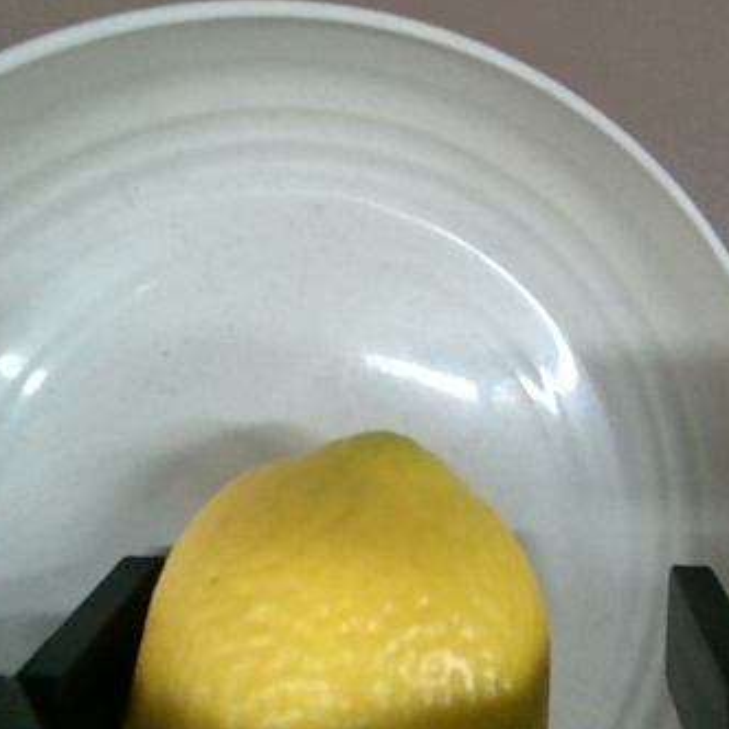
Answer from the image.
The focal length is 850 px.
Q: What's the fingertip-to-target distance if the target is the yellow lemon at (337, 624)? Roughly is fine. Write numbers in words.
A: Fifty-nine millimetres.
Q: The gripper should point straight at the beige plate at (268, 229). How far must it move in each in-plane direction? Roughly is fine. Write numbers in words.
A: Twenty-seven millimetres left, seventy-three millimetres up.
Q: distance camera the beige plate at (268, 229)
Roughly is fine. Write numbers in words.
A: One hundred fifty-eight millimetres.
